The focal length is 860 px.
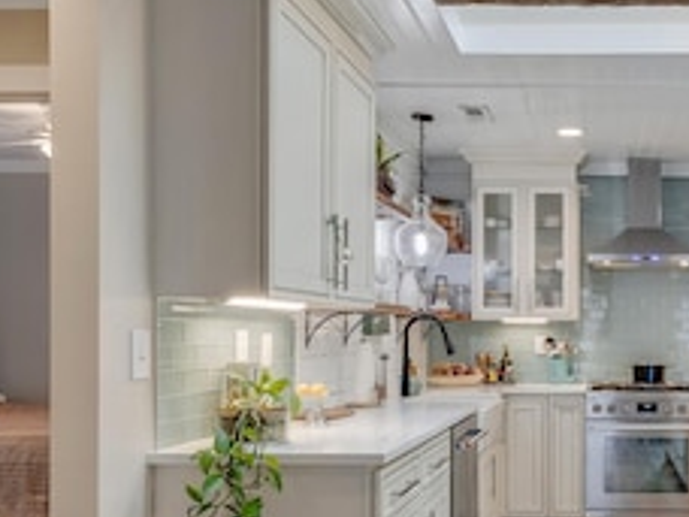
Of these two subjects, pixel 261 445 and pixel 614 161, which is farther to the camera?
pixel 614 161

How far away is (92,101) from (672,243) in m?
3.70

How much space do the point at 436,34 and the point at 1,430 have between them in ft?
11.0

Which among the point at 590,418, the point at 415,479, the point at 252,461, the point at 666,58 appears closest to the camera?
the point at 252,461

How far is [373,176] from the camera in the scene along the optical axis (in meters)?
3.55

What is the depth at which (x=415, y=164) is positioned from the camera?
569 cm

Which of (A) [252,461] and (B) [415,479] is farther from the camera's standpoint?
(B) [415,479]

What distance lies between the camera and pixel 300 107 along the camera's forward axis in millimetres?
2814

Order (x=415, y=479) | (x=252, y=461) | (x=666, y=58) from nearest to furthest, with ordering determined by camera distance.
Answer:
(x=252, y=461), (x=415, y=479), (x=666, y=58)

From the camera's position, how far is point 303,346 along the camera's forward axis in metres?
3.68

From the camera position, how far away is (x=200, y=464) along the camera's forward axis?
2.41 meters

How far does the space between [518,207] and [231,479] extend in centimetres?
359

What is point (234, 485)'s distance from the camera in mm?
2395

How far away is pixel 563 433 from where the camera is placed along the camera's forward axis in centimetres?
511

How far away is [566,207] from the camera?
5.47 meters

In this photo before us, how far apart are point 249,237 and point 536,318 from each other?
11.2 ft

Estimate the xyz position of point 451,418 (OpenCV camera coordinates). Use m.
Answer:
(0.44, 0.65, 3.46)

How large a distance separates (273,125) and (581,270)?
3606mm

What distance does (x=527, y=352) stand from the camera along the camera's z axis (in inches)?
228

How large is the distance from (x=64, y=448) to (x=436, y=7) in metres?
1.90

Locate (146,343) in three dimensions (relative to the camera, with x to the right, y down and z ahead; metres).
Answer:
(-0.50, 0.24, 2.56)

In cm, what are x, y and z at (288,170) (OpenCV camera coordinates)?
(-13, -25, 270)
